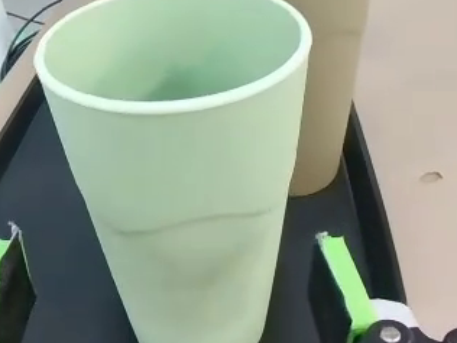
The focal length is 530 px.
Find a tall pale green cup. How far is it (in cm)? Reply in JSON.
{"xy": [175, 83], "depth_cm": 21.1}
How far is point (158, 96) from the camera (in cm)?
21.4
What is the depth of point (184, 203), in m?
0.149
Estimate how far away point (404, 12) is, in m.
0.527
